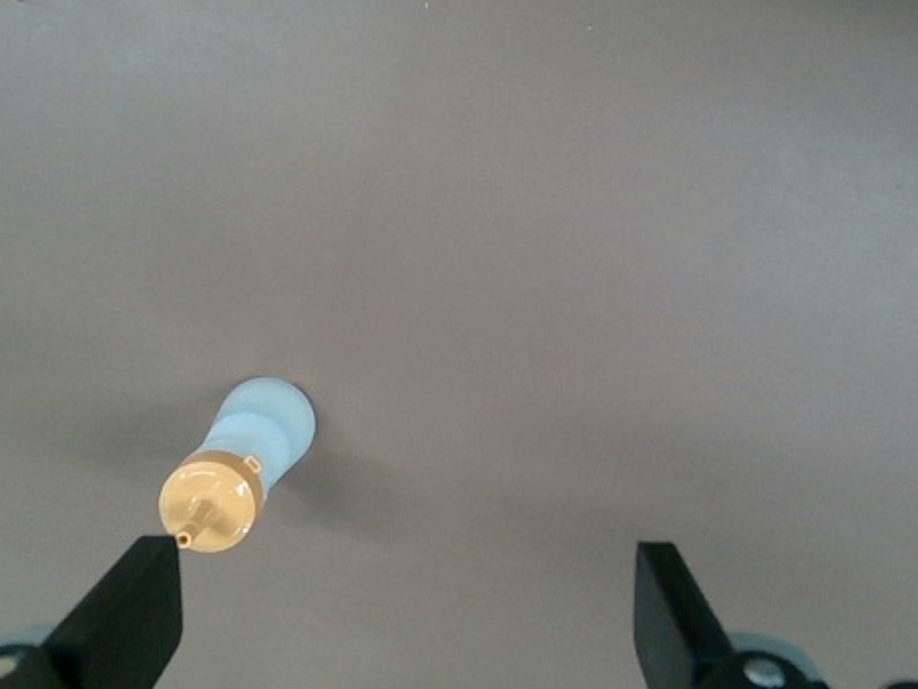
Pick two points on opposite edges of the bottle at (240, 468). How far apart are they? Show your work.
True size ≈ 5.0 cm
Opposite edges: (203, 442), (269, 489)
Size in pixels = √((269 - 203)² + (489 - 442)²) = 81 px
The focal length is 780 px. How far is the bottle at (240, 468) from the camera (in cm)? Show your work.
Depth = focal length × true size / size in pixels = 780 × 5.0 / 81 = 48.1 cm
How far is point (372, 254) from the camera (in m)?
0.573
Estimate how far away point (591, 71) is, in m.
0.564
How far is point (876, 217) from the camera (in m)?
0.585
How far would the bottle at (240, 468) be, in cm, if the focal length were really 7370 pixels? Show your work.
Depth = focal length × true size / size in pixels = 7370 × 5.0 / 81 = 454.9 cm
